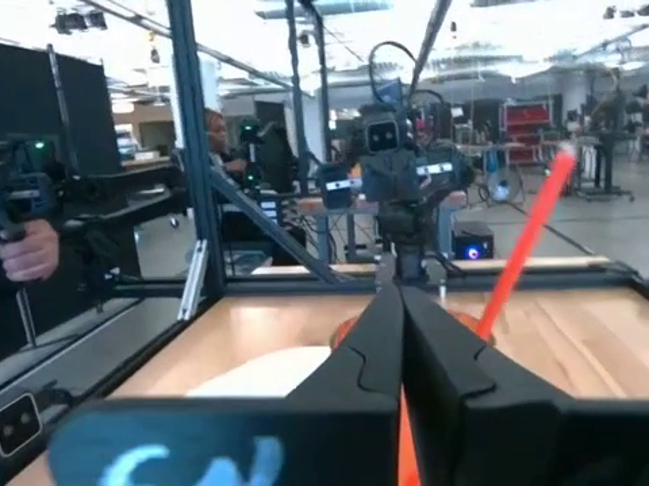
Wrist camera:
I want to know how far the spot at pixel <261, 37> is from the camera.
The depth is 419 centimeters.
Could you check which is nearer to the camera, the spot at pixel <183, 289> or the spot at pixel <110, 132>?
I'd say the spot at pixel <183, 289>.
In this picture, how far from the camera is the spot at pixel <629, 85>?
408 centimeters.
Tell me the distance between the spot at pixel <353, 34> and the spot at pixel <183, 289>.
Around 397 centimeters.
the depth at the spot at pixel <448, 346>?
Looks like 7 centimeters.
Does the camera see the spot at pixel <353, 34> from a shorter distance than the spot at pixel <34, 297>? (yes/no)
No
